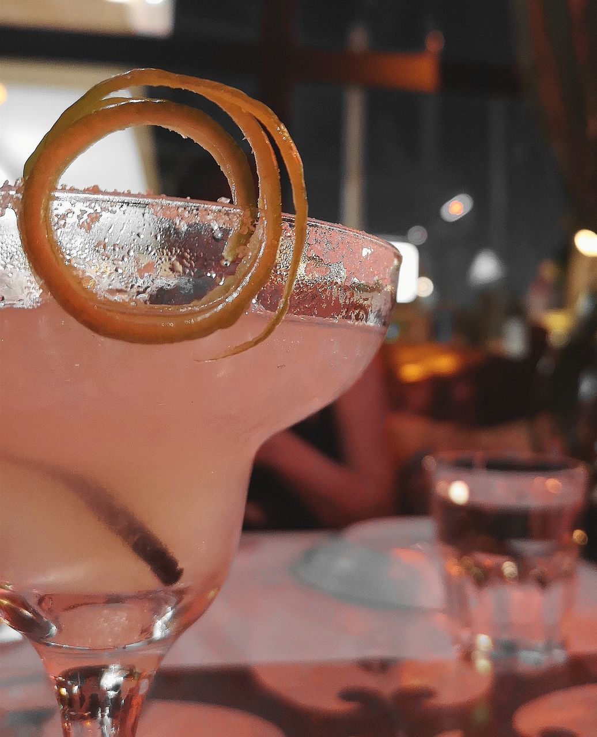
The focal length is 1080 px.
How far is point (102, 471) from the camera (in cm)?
36.8
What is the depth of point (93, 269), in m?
0.35
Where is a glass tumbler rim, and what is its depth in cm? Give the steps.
Pixel: (504, 463)
Endpoints: (424, 462), (585, 465)
Apparent size = sqrt((585 - 424)^2 + (465 - 462)^2) = 161 px
True size: about 8.8 cm
Distance = focal length * true size / apparent size = 1080 * 8.8 / 161 = 59.0 cm
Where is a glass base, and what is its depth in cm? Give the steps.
Pixel: (513, 652)
Endpoints: (459, 649), (567, 655)
Apparent size = sqrt((567 - 459)^2 + (655 - 649)^2) = 108 px
True size: about 5.0 cm
Distance = focal length * true size / apparent size = 1080 * 5.0 / 108 = 50.0 cm
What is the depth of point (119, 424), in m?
0.37
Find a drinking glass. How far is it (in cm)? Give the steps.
Pixel: (508, 550)
Endpoints: (502, 456), (514, 661)
Apparent size = sqrt((514 - 502)^2 + (661 - 456)^2) = 205 px
True size: about 10.5 cm
Distance = focal length * true size / apparent size = 1080 * 10.5 / 205 = 55.3 cm
